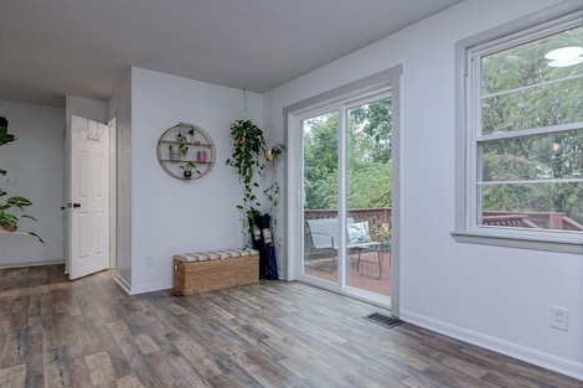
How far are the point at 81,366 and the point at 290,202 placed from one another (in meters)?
2.58

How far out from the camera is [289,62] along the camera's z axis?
11.8 ft

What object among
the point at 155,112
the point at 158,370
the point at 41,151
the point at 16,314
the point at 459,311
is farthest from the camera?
the point at 41,151

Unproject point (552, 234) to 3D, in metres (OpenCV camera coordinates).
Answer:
(1.55, 0.24, 2.00)

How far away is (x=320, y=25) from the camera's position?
9.23ft

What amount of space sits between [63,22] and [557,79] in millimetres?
3519

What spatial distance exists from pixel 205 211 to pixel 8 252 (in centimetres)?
320

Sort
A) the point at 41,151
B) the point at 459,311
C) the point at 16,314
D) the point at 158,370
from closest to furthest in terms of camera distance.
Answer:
the point at 158,370 → the point at 459,311 → the point at 16,314 → the point at 41,151

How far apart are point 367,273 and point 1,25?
379cm

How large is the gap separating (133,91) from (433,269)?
11.2 feet

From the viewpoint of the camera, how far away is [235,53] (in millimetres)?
3381

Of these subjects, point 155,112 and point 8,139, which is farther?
point 155,112

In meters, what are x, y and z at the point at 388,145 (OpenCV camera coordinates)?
(0.88, -0.43, 3.11)

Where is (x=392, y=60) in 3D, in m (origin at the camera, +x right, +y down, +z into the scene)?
(0.85, -1.12, 2.92)

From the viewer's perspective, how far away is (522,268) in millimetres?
2093

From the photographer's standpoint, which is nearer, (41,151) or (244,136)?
(244,136)

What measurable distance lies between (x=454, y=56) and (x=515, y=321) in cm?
183

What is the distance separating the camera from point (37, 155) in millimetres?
5280

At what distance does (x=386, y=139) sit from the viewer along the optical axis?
3135mm

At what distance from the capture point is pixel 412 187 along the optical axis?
2.72 m

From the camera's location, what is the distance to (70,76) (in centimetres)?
402

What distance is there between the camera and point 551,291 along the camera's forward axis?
6.45 ft

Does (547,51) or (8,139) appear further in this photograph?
(8,139)
